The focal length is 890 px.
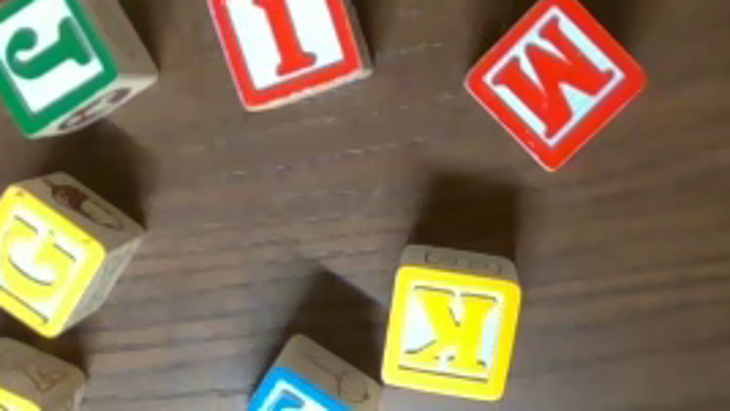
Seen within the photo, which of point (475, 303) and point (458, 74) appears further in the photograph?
point (458, 74)

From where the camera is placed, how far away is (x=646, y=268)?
0.24 metres

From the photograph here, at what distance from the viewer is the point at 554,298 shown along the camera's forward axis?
24.0 centimetres

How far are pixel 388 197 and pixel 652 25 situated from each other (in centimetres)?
7.9

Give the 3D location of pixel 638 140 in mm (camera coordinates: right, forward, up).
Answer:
(70, 232, 16)

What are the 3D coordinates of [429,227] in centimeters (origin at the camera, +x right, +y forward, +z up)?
(1.7, 24.1, -0.6)

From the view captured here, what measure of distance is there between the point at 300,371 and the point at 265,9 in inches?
3.51

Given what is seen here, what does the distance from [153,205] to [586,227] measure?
0.389ft

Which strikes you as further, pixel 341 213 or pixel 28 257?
pixel 341 213

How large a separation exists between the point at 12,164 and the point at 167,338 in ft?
0.22

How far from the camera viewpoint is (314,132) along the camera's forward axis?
0.789 ft

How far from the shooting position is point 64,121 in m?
0.22

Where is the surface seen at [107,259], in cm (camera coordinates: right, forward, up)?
(-6.6, 22.3, -1.4)

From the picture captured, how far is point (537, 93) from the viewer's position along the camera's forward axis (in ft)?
0.67

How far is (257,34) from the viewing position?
8.20 inches

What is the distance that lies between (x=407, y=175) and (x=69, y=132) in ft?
0.31

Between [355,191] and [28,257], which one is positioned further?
[355,191]

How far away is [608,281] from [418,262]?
55 millimetres

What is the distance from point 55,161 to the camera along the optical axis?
0.816 feet

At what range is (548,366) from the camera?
24.2cm

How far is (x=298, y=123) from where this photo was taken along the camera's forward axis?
0.24m
